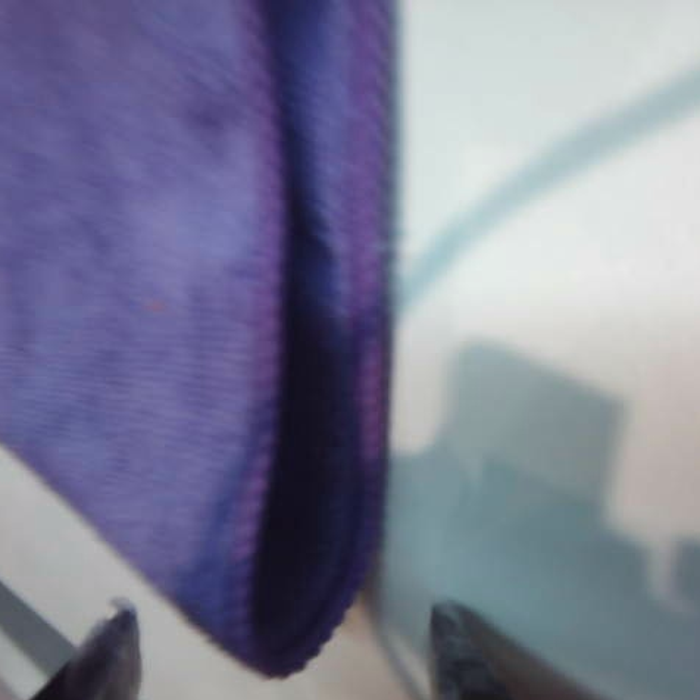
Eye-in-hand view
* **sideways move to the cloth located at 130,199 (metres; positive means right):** -0.03
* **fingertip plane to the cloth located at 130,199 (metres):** 0.05
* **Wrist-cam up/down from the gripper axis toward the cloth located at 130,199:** up
